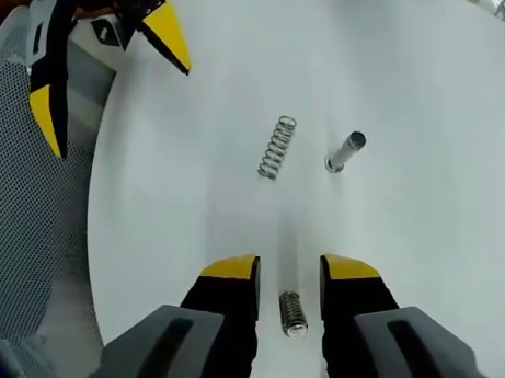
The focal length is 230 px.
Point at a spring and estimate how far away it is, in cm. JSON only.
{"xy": [271, 162], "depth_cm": 18.9}
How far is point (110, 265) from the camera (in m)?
0.152
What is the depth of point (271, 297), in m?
0.156
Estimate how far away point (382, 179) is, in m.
0.190
